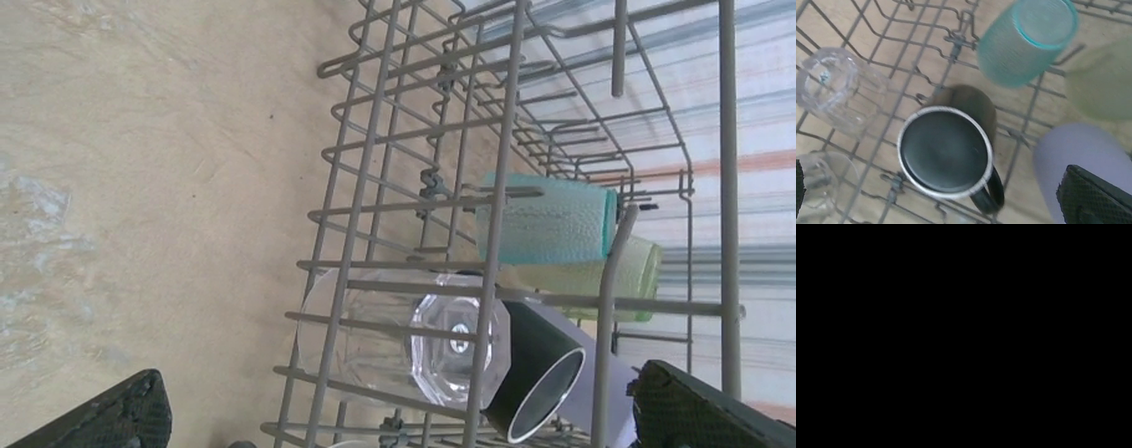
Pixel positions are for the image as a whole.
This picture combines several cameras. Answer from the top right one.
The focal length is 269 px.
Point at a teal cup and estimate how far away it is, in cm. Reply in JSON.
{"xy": [1026, 37], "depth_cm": 21.6}
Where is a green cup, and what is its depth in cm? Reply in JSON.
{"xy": [1111, 85], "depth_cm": 21.4}
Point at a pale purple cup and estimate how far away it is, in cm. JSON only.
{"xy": [1073, 148], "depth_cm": 21.9}
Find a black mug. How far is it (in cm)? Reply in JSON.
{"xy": [948, 149], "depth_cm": 22.5}
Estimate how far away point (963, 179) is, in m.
0.22
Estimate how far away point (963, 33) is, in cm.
34.7
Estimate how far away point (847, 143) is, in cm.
35.8
